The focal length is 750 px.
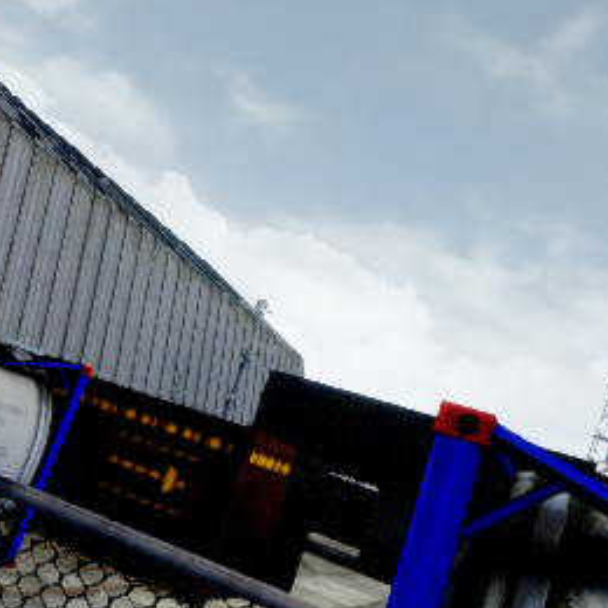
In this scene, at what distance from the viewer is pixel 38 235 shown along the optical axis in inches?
1184

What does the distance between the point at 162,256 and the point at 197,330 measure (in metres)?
5.92

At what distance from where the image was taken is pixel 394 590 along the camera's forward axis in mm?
2981

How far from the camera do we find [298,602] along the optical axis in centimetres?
235

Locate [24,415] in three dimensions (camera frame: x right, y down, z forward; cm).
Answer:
(-387, 154, 1036)

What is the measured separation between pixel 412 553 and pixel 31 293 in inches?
1143

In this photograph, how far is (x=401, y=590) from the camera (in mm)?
2973

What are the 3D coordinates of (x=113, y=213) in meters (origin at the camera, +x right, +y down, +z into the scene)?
(-9.00, -4.24, 35.19)

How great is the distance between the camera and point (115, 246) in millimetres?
35431

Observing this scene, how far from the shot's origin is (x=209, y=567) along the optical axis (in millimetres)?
2462

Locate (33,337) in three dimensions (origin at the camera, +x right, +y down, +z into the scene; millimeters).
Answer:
(-10811, 1359, 29902)

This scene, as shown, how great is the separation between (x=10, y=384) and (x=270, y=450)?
517cm

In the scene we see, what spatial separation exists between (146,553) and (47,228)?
30.1 meters

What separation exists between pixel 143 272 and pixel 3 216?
34.1ft

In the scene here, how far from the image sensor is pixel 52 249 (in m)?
31.0

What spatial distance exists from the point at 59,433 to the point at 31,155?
21.4 m

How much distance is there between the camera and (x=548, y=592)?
303 cm

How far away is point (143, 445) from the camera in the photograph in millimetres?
13389
